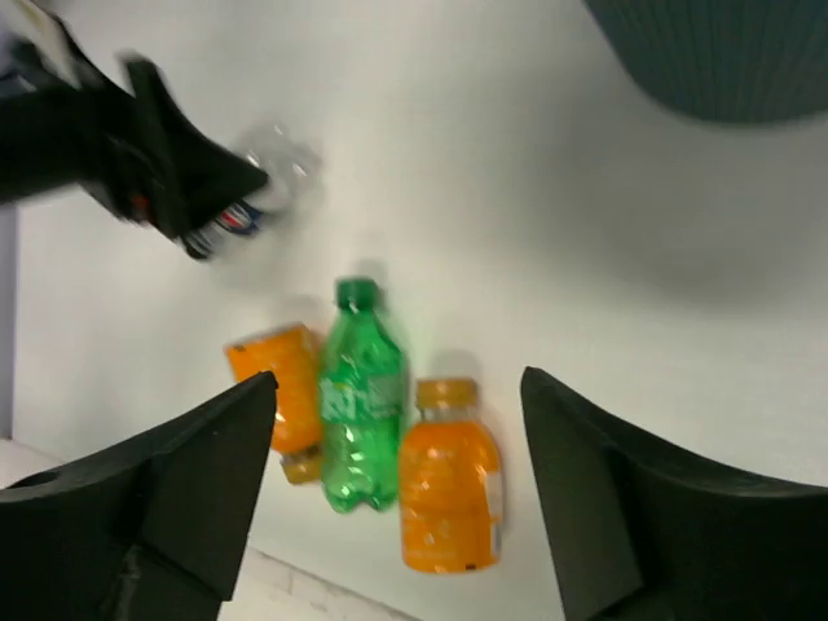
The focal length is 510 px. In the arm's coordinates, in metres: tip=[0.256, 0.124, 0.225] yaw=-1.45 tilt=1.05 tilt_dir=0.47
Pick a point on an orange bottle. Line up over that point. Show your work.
Orange bottle: at (449, 459)
Where the gripper would land: (575, 365)
Offset right in the image ≈ -0.066 m
Offset up in the image ≈ -0.055 m
Image right, in the arm's axes = (cos(yaw), sin(yaw)) = (cos(-1.45), sin(-1.45)) = (0.121, -0.993)
Image up, in the arm's axes = (-sin(yaw), cos(yaw)) = (0.993, 0.121)
Move = offset right × image right + offset up × image up = -0.066 × (0.121, -0.993) + (-0.055) × (0.993, 0.121) = (-0.063, 0.059) m
Target = tip + move = (0.256, 0.124) + (-0.063, 0.059) = (0.193, 0.183) m
Distance to move = √((-0.063)² + 0.059²) = 0.086 m
Lined up before the move (within 0.02 m)? 0.086 ≥ 0.02, so no
